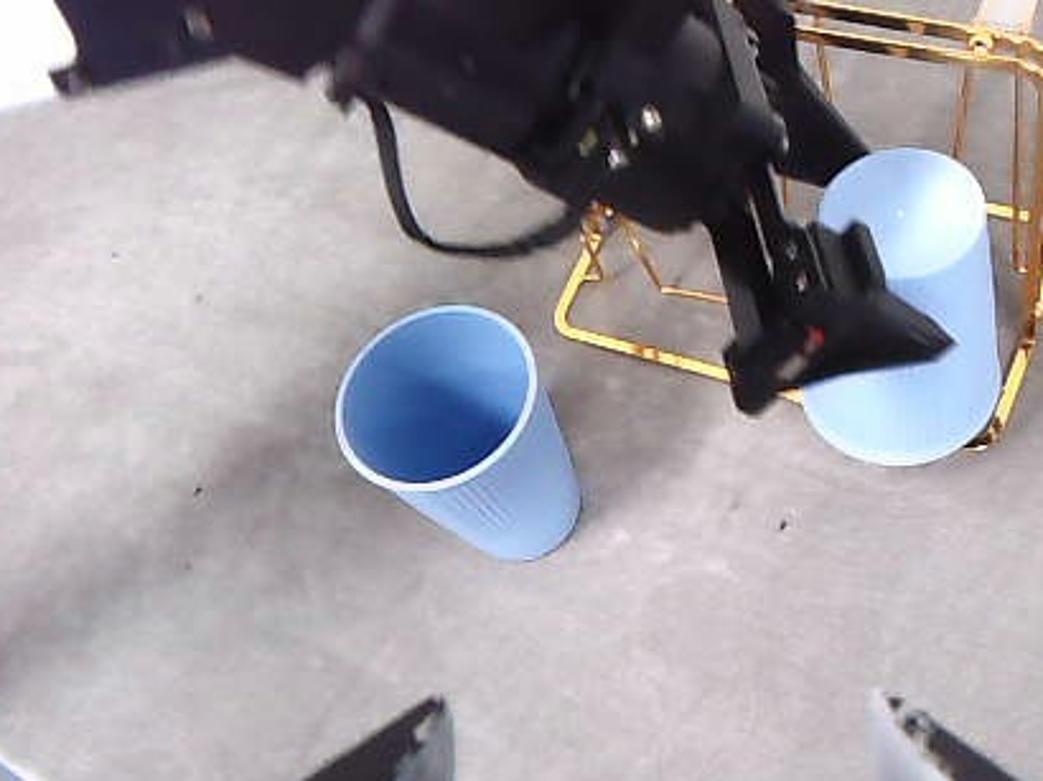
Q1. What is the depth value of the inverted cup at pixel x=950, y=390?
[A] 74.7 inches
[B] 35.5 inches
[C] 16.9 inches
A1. [C]

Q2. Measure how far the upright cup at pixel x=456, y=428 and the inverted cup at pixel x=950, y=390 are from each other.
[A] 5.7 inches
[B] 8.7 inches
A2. [B]

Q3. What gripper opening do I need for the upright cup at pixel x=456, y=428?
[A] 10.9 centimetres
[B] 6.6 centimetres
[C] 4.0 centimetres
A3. [A]

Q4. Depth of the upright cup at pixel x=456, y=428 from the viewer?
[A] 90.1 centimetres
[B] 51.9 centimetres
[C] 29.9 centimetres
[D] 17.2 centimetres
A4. [B]

